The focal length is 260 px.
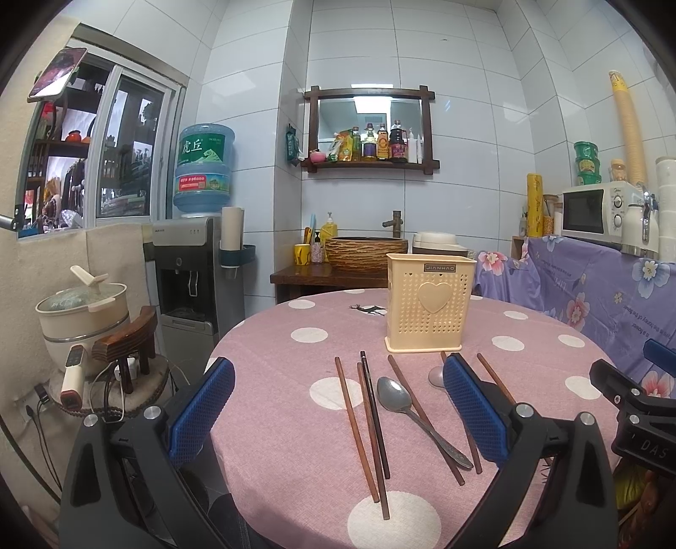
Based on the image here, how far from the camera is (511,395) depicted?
26.2 cm

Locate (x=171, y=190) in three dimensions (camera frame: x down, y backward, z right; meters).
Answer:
(-0.446, -0.998, -0.802)

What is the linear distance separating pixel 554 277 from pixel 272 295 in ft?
4.287

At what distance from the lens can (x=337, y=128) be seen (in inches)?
53.20

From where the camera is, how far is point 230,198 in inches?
43.36

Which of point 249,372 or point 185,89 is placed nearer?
point 249,372

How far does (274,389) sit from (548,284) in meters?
1.201

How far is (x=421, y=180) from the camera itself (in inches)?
52.53

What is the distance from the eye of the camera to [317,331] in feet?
1.631

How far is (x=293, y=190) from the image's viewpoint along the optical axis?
51.89 inches

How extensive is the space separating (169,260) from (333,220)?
2.902ft

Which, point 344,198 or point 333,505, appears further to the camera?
point 344,198

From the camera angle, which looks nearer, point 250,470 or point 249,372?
point 250,470

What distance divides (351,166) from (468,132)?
2.485 ft

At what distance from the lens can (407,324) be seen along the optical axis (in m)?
0.399

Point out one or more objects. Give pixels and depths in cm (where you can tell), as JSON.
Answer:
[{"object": "cream perforated utensil holder", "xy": [430, 304], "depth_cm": 38.7}, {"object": "round pink dotted table", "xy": [275, 380], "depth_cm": 32.8}, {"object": "woven basin", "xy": [365, 251], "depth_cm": 103.5}, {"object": "lidded pot", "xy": [85, 312]}, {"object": "metal spoon", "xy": [395, 395], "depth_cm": 27.4}, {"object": "water dispenser", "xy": [190, 270]}]

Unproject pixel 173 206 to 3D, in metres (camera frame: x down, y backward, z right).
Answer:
(-0.371, -1.027, -0.799)

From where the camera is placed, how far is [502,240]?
1326 millimetres
